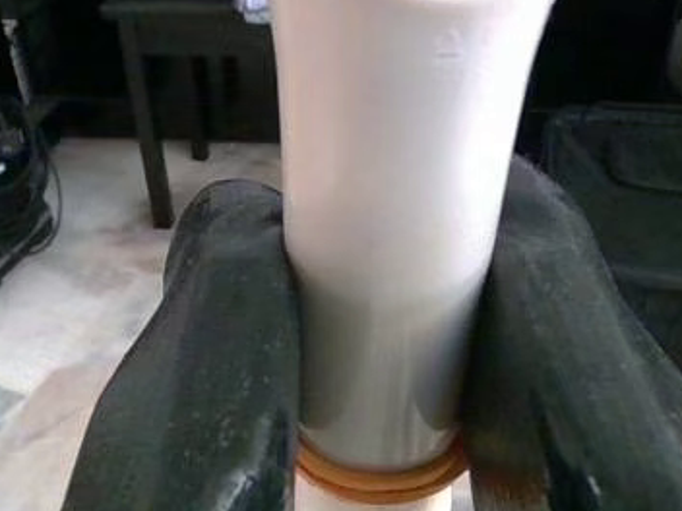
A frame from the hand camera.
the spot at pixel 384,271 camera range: 7.2 centimeters
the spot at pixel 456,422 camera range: 8.8 centimeters
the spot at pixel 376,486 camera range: 9.1 centimeters
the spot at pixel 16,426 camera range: 106.7 centimeters
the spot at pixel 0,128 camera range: 122.0 centimeters
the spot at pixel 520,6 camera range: 6.9 centimeters
